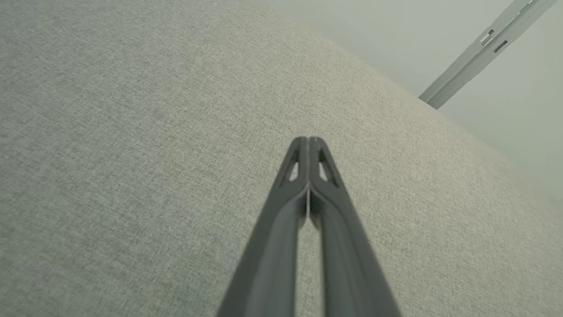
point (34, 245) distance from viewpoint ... 13.3 centimetres
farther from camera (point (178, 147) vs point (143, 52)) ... Point (143, 52)
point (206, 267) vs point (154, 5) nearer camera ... Point (206, 267)
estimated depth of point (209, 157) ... 19.1 centimetres
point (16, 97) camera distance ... 16.1 centimetres
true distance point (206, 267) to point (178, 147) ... 7.7 centimetres
